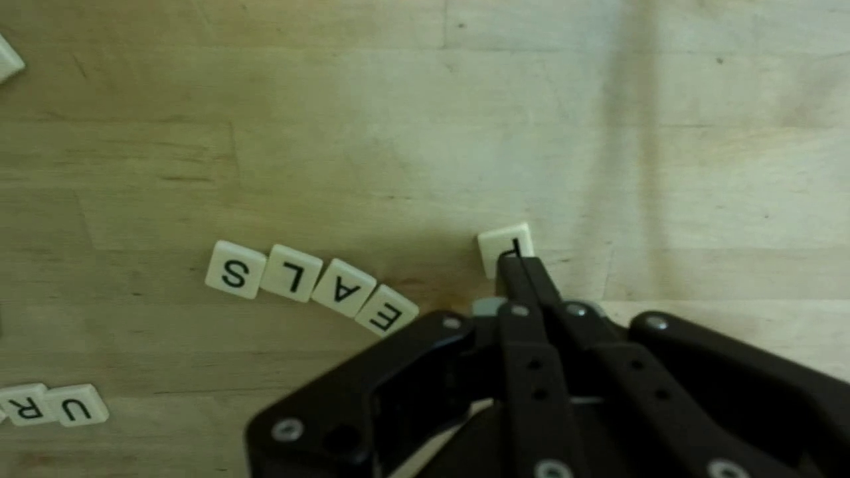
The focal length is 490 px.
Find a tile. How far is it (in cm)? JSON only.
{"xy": [237, 263], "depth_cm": 17.7}
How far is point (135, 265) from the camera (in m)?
0.180
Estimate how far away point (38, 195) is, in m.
0.167
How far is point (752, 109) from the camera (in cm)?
16.3
